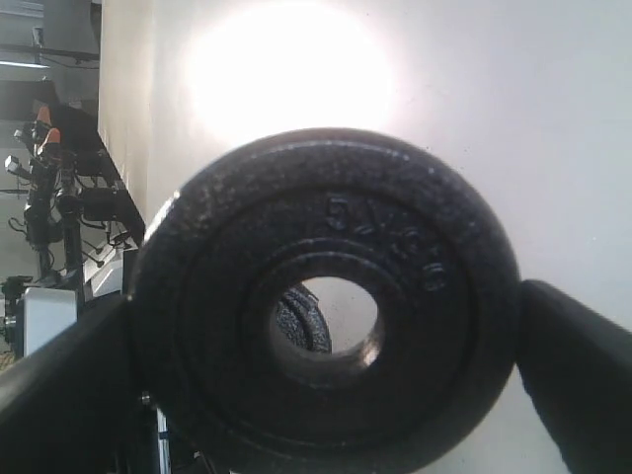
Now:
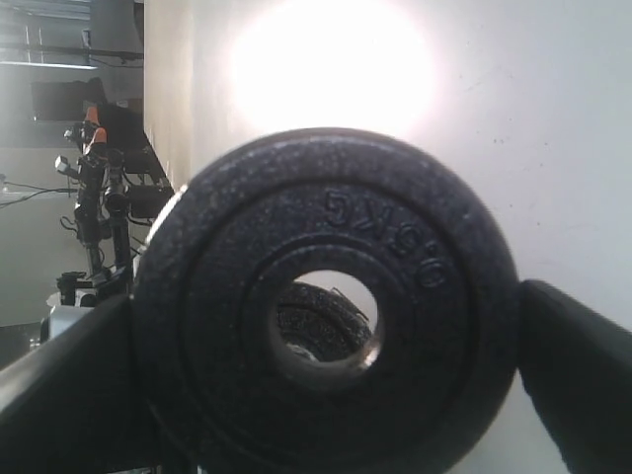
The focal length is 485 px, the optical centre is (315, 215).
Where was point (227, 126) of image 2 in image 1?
[187, 132]
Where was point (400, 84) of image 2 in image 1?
[351, 96]
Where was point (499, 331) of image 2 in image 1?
moved
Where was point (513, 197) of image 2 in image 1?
hidden
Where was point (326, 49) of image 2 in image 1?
[285, 61]
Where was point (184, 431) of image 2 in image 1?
moved
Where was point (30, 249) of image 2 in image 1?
out of view
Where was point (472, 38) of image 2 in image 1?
[412, 58]
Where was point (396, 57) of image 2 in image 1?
[348, 72]
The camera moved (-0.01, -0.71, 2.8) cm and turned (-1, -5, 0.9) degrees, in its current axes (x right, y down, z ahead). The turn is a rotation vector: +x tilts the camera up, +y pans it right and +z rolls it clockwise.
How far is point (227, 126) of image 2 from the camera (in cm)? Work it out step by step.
Match in image 1: (187, 132)
Lens distortion: small
Corrected for the turn = (187, 132) rotated by (1, 5, -0.9) degrees = (230, 127)
Disparity in x = 230 − 227 = 3 px, too small to triangulate
Depth ≈ 73.1 cm
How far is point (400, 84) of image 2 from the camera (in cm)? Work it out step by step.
Match in image 1: (351, 96)
Lens distortion: small
Corrected for the turn = (351, 96) rotated by (1, 5, -0.9) degrees = (392, 85)
Disparity in x = 392 − 400 = -8 px, too small to triangulate
Depth ≈ 31.4 cm
